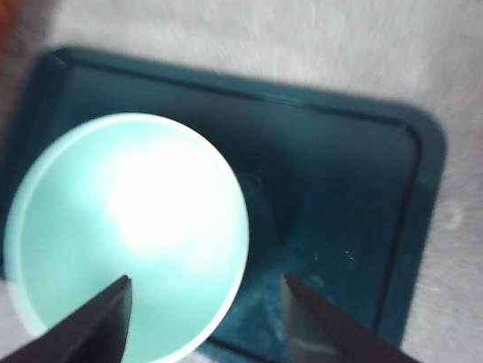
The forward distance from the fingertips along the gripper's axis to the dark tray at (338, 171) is 10.8 cm.
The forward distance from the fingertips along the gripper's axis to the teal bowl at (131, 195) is 12.8 cm.
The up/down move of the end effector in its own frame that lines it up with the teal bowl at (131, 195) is 2.1 cm down.
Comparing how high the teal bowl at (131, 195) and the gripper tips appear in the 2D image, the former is higher.
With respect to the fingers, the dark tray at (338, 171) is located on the right.
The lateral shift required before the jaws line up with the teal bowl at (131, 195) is 4.5 cm to the left.
